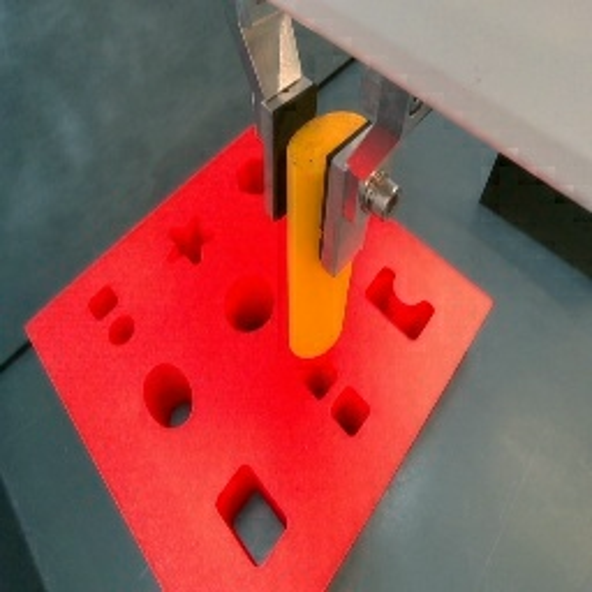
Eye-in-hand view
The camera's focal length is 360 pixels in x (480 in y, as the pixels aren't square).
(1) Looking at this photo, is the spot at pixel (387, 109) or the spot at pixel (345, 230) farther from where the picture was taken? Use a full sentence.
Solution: Of the spot at pixel (387, 109) and the spot at pixel (345, 230), the more distant from the viewpoint is the spot at pixel (345, 230).
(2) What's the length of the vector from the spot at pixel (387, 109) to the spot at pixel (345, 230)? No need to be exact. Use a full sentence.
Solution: Measured point to point, the spot at pixel (387, 109) and the spot at pixel (345, 230) are 33mm apart.
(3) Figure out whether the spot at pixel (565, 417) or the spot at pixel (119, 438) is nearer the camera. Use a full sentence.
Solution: Of the spot at pixel (119, 438) and the spot at pixel (565, 417), the one in front from the camera's view is the spot at pixel (119, 438).
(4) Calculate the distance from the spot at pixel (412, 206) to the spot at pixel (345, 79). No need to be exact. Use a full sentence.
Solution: From the spot at pixel (412, 206) to the spot at pixel (345, 79) it is 172mm.
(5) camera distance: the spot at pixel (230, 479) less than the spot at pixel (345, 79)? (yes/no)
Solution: yes
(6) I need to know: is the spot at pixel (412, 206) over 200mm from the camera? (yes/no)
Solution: yes
